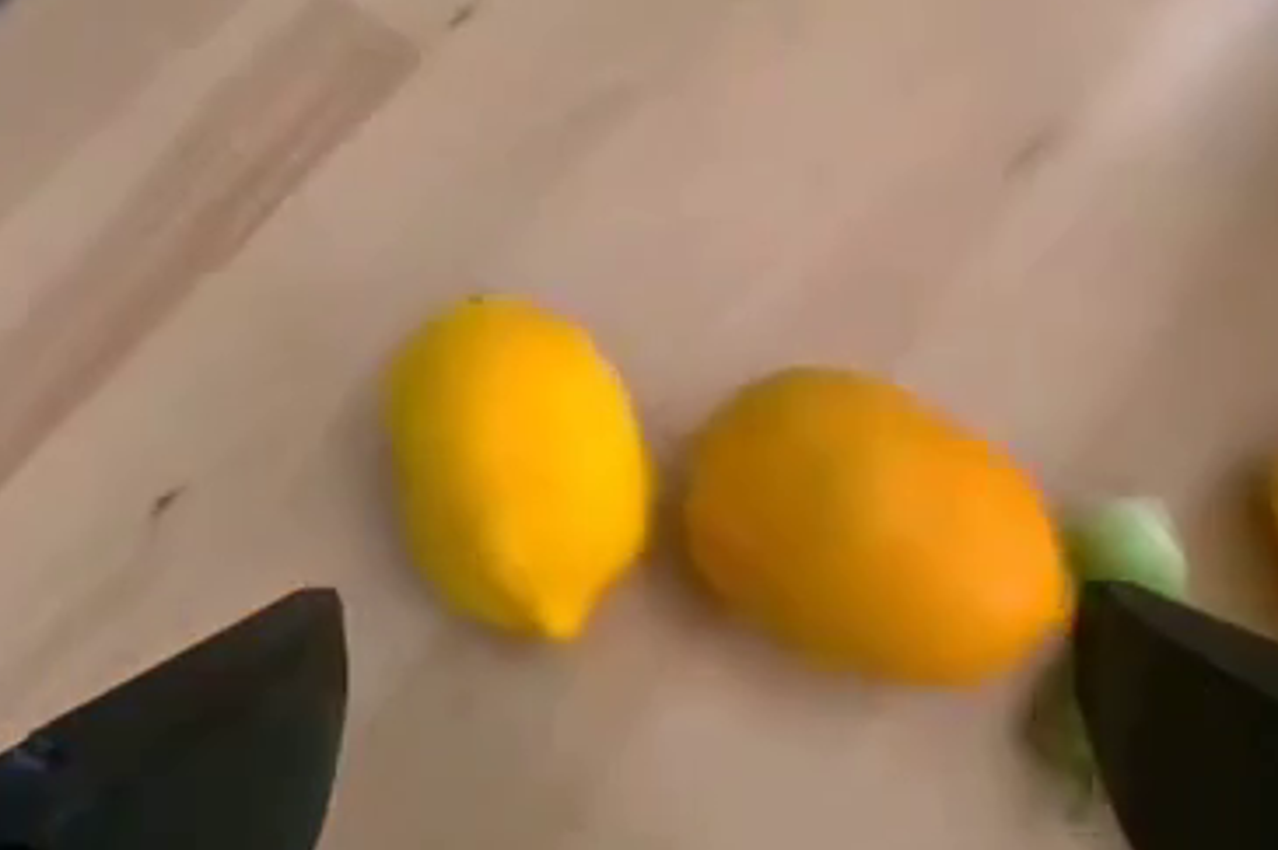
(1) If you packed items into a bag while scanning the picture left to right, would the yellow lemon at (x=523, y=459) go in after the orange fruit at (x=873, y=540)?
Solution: No
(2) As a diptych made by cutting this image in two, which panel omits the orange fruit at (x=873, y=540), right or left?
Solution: Left
